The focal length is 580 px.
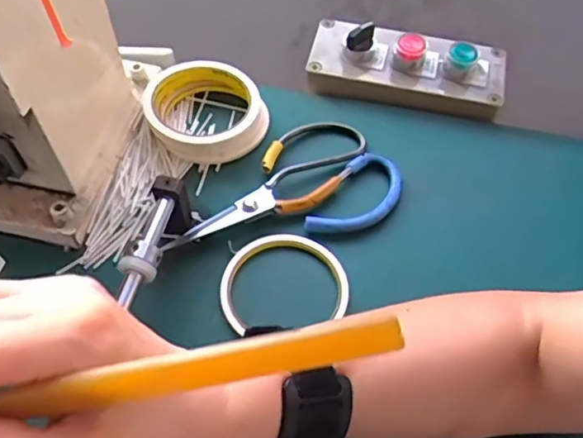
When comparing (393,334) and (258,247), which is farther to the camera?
(258,247)

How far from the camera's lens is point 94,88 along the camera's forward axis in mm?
435

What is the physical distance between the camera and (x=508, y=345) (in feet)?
0.984

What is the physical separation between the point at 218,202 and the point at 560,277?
375 millimetres

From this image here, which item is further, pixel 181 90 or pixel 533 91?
pixel 533 91

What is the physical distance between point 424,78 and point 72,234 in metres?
0.325

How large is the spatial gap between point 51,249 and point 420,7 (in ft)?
2.795

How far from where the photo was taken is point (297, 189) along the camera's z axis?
1.540 feet

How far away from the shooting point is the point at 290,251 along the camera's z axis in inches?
17.05

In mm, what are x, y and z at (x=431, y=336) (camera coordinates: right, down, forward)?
(71, 59, 292)

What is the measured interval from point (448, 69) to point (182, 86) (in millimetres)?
236

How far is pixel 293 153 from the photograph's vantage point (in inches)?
19.88

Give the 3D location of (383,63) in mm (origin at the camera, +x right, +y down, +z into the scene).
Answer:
(84, -142, 528)

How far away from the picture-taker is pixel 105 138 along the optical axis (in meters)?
0.464

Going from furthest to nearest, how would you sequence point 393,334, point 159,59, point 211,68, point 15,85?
point 159,59 → point 211,68 → point 15,85 → point 393,334

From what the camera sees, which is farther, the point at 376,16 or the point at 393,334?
the point at 376,16

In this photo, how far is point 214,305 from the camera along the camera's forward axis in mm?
404

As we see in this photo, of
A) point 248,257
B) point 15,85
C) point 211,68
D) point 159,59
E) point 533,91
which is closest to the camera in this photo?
point 15,85

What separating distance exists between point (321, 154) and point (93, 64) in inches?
7.84

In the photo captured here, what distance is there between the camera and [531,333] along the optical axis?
30.5 centimetres

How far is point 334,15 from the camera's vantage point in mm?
1189

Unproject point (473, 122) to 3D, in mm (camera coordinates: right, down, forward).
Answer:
(164, -87, 522)

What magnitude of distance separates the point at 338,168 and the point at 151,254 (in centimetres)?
18.2
